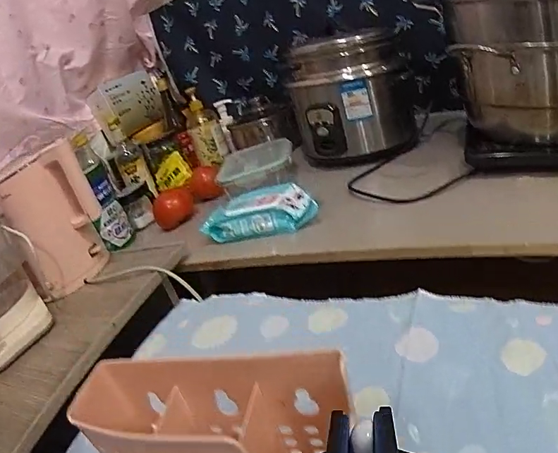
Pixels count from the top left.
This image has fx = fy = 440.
Please estimate how far the blue wet-wipe pack seen at (260, 209) lies from the peach perforated plastic utensil caddy seen at (204, 442).
a: 2.2 inches
b: 19.8 inches
c: 4.6 inches
d: 9.5 inches
b
distance from camera to the spot at (527, 55)?
a: 45.6 inches
b: 31.1 inches
c: 66.8 inches
d: 21.2 inches
d
I'd like the distance from the camera to the steel rice cooker seen at (352, 99).
a: 86.3 inches
b: 51.7 inches
c: 31.0 inches
c
I want to know how far the spot at (424, 249) is from the steel rice cooker seen at (352, 99).
a: 14.7 inches
b: 27.0 inches
c: 8.0 inches
d: 4.4 inches
a
